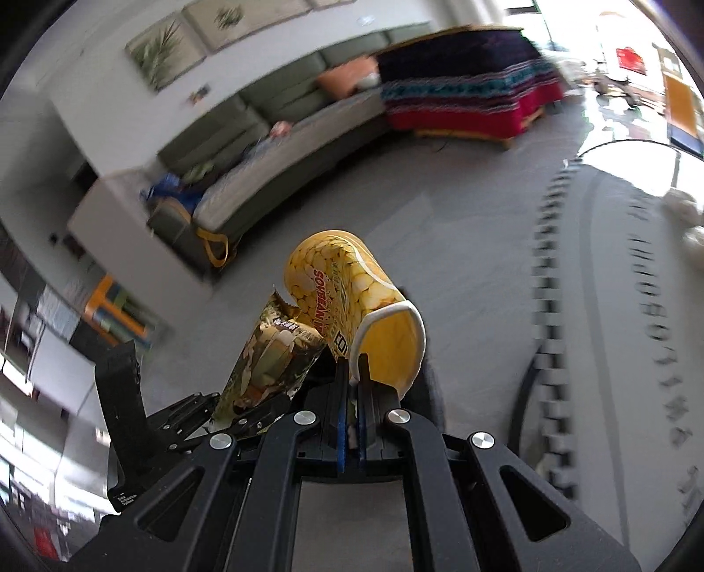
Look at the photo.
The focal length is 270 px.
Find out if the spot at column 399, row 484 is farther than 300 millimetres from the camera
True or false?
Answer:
true
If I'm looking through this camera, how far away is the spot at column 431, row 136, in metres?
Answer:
Roughly 1.420 metres from the viewpoint.
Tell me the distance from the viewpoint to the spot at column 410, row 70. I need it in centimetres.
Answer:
100.5 centimetres or so.
